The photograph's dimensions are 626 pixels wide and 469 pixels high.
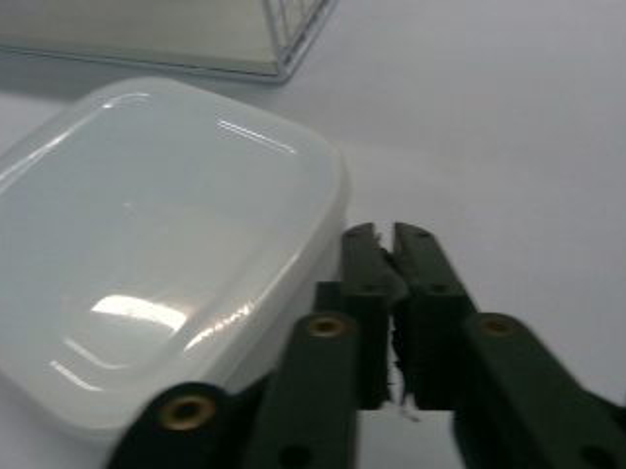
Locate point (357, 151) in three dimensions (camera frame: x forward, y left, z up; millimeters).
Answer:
(236, -25, 46)

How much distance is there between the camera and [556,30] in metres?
0.272

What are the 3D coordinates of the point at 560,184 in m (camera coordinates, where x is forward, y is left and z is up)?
(0.203, -0.124, 0.025)

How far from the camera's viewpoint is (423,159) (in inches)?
8.88

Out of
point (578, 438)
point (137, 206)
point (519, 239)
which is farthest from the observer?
point (519, 239)

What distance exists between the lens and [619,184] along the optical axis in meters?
0.198

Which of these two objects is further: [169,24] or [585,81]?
[169,24]

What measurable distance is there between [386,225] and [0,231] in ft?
0.493

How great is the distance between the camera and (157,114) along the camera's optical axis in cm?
17.5

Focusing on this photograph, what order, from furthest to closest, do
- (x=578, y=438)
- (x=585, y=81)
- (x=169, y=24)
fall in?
(x=169, y=24) → (x=585, y=81) → (x=578, y=438)

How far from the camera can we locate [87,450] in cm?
17.0

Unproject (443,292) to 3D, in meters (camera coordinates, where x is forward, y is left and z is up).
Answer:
(0.075, -0.023, -0.010)

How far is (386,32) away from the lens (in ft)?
0.963

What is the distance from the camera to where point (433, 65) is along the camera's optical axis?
26.8 cm

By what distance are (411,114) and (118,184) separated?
163 millimetres

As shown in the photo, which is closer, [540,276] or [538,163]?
[540,276]

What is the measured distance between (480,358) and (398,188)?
162mm

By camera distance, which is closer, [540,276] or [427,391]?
[427,391]

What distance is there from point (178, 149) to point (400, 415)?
0.130 meters

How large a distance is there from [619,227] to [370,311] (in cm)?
17.0

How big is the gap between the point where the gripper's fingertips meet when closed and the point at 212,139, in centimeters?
8.9

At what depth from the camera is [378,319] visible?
7.7 cm

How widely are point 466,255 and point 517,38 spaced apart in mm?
176

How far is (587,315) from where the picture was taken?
0.164 m

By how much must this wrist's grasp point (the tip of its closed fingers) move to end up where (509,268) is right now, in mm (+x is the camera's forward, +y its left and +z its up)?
(70, -69, -9)

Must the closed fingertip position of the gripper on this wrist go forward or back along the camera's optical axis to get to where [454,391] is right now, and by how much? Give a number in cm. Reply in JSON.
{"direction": "back", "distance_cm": 3.8}

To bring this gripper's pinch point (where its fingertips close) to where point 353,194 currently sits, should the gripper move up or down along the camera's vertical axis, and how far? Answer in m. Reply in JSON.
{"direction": "up", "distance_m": 0.027}
